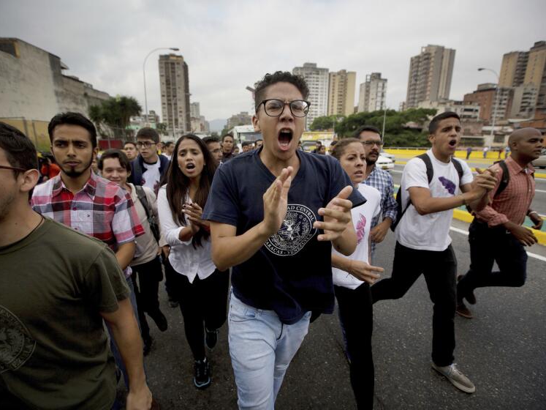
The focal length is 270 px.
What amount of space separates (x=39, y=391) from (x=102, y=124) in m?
43.7

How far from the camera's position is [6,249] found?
44.0 inches

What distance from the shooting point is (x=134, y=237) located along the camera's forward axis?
7.25ft

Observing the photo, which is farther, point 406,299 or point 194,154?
point 406,299

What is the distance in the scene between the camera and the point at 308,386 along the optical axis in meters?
2.30

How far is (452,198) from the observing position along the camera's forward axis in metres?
2.37

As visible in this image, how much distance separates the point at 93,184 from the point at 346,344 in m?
2.35

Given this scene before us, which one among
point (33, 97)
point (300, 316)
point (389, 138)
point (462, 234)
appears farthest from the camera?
point (389, 138)

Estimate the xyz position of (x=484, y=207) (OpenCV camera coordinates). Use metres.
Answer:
(2.24, 0.03, 2.88)

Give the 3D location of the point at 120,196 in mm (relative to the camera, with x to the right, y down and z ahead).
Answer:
(-1253, -69, 2190)

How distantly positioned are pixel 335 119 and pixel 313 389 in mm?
78722

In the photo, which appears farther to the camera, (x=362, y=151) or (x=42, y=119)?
(x=42, y=119)

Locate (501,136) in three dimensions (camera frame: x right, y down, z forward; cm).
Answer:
(4902, -1466, 5850)

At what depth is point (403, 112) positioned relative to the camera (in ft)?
176

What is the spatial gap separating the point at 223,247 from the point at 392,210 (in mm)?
2379

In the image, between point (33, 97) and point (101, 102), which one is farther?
point (101, 102)

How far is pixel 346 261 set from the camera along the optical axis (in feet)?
6.34

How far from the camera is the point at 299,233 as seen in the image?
153cm

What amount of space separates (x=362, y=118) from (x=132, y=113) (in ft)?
149

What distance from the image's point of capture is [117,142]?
2910 centimetres

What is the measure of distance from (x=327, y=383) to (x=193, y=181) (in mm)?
2238

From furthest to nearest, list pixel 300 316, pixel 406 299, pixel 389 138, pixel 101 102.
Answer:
pixel 389 138, pixel 101 102, pixel 406 299, pixel 300 316

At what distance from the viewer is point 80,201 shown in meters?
2.03
